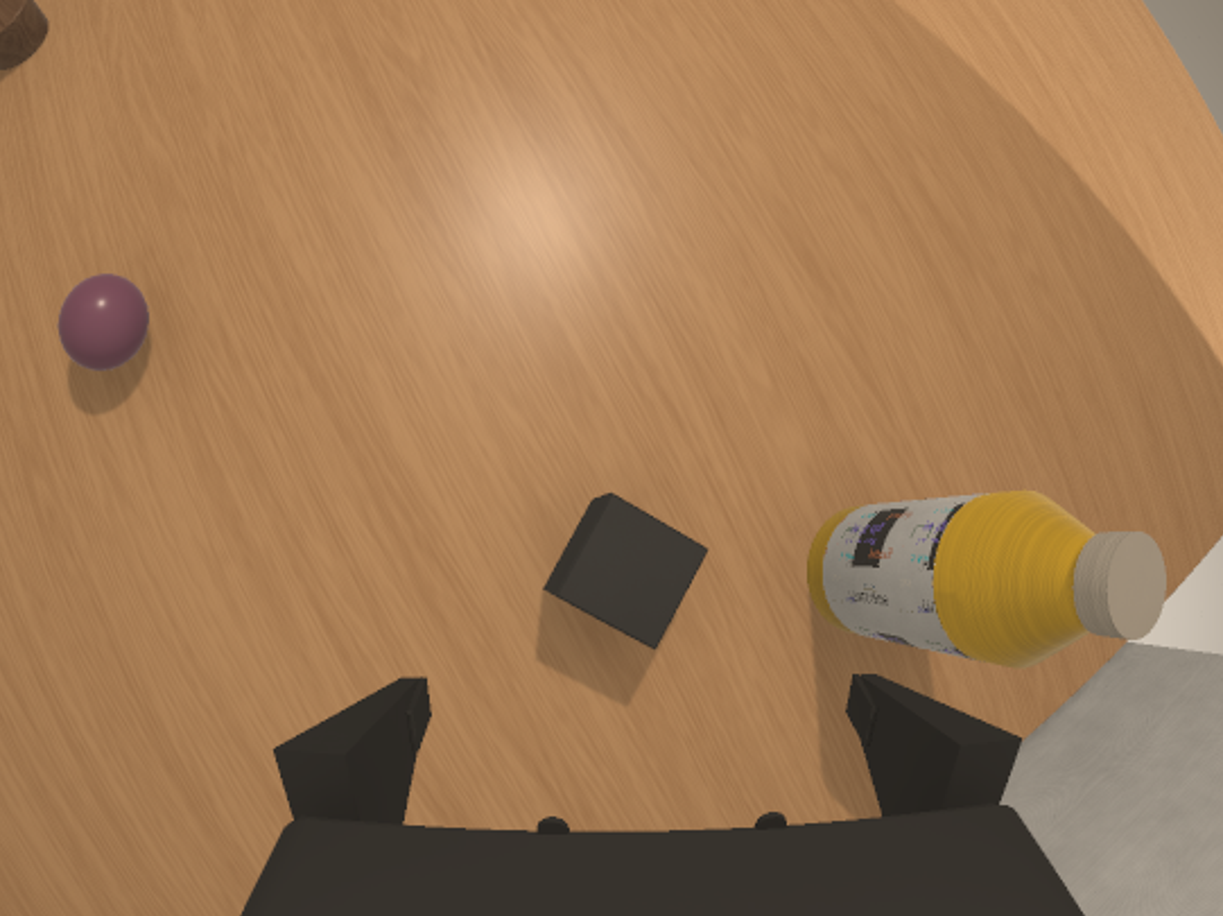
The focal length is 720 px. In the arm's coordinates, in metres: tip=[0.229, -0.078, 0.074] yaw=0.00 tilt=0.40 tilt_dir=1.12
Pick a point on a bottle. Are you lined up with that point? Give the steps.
Bottle: pixel (984, 577)
Going straight down, the gripper lands at: (564, 631)
Error right in the picture ≈ 0.110 m
Error up in the picture ≈ 0.024 m
Picture right, in the arm's axes = (cos(yaw), sin(yaw)) = (cos(0.00), sin(0.00)) = (1.000, 0.000)
Picture up, in the arm's axes = (-sin(yaw), cos(yaw)) = (0.000, 1.000)
Move = error right × picture right + error up × picture up = 0.110 × (1.000, 0.000) + 0.024 × (0.000, 1.000) = (0.110, 0.024) m
Target = tip + move = (0.229, -0.078) + (0.110, 0.024) = (0.339, -0.054) m
Length of the move = √(0.110² + 0.024²) = 0.113 m
Lined up (within 0.02 m)? 0.113 ≥ 0.02, so no
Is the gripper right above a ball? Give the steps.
Ball: pixel (102, 322)
Going straight down, the gripper lands at: (564, 631)
Error right in the picture ≈ -0.184 m
Error up in the picture ≈ 0.119 m
Picture right, in the arm's axes = (cos(yaw), sin(yaw)) = (cos(0.00), sin(0.00)) = (1.000, 0.000)
Picture up, in the arm's axes = (-sin(yaw), cos(yaw)) = (0.000, 1.000)
Move = error right × picture right + error up × picture up = -0.184 × (1.000, 0.000) + 0.119 × (0.000, 1.000) = (-0.184, 0.119) m
Target = tip + move = (0.229, -0.078) + (-0.184, 0.119) = (0.045, 0.041) m
Length of the move = √((-0.184)² + 0.119²) = 0.219 m
Lined up (within 0.02 m)? 0.219 ≥ 0.02, so no
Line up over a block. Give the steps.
Block: pixel (627, 568)
Going straight down, the gripper lands at: (564, 631)
Error right in the picture ≈ 0.016 m
Error up in the picture ≈ 0.026 m
Picture right, in the arm's axes = (cos(yaw), sin(yaw)) = (cos(0.00), sin(0.00)) = (1.000, 0.000)
Picture up, in the arm's axes = (-sin(yaw), cos(yaw)) = (0.000, 1.000)
Move = error right × picture right + error up × picture up = 0.016 × (1.000, 0.000) + 0.026 × (0.000, 1.000) = (0.016, 0.026) m
Target = tip + move = (0.229, -0.078) + (0.016, 0.026) = (0.245, -0.052) m
Length of the move = √(0.016² + 0.026²) = 0.031 m
Lined up before moving (within 0.02 m)? 0.031 ≥ 0.02, so no
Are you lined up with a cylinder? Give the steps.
Cylinder: pixel (7, 30)
Going straight down, the gripper lands at: (564, 631)
Error right in the picture ≈ -0.295 m
Error up in the picture ≈ 0.295 m
Picture right, in the arm's axes = (cos(yaw), sin(yaw)) = (cos(0.00), sin(0.00)) = (1.000, 0.000)
Picture up, in the arm's axes = (-sin(yaw), cos(yaw)) = (0.000, 1.000)
Move = error right × picture right + error up × picture up = -0.295 × (1.000, 0.000) + 0.295 × (0.000, 1.000) = (-0.295, 0.295) m
Target = tip + move = (0.229, -0.078) + (-0.295, 0.295) = (-0.066, 0.217) m
Length of the move = √((-0.295)² + 0.295²) = 0.417 m
Lined up (within 0.02 m)? 0.417 ≥ 0.02, so no
